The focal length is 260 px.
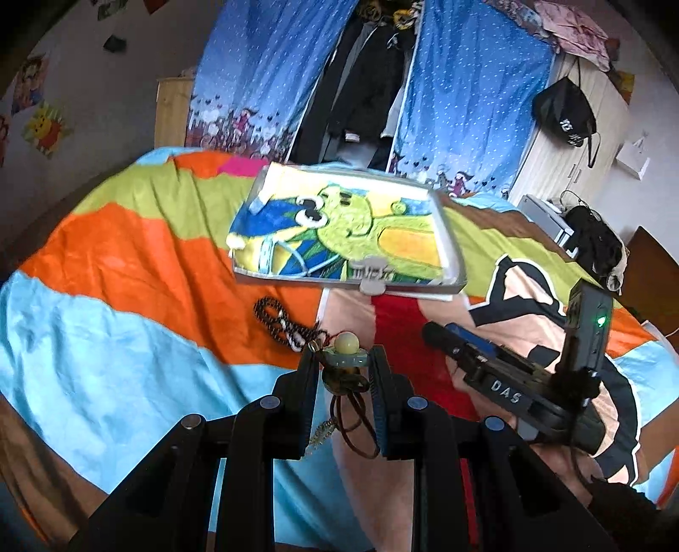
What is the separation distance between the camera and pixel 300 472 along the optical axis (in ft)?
0.625

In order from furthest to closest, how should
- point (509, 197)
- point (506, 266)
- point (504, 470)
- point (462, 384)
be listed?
point (509, 197) → point (506, 266) → point (462, 384) → point (504, 470)

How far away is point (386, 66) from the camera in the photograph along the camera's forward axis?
0.829 metres

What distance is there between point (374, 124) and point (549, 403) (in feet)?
4.195

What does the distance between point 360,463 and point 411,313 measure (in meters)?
0.240

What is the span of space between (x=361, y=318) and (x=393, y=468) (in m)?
0.209

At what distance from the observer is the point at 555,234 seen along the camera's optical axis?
0.845 meters

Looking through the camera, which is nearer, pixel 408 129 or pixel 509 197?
pixel 408 129

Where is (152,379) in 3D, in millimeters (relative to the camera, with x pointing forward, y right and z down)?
(192, -182, 91)

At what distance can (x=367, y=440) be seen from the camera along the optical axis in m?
0.225

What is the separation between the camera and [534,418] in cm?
10.8

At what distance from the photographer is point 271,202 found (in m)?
0.440

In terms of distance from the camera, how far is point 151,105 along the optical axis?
114.8cm

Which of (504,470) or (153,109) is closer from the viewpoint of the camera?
(504,470)

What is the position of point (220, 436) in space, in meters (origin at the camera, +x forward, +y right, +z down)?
(0.063, -0.036, 0.045)

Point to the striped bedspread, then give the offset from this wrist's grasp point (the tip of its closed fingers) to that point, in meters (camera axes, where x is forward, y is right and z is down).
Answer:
(127, 272), offset (0.134, -0.287, -0.053)

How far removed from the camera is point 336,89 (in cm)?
88.7

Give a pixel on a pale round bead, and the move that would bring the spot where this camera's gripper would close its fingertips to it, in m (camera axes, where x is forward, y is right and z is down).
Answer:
(346, 342), offset (-0.014, 0.003, -0.009)

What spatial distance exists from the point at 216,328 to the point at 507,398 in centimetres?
29.1
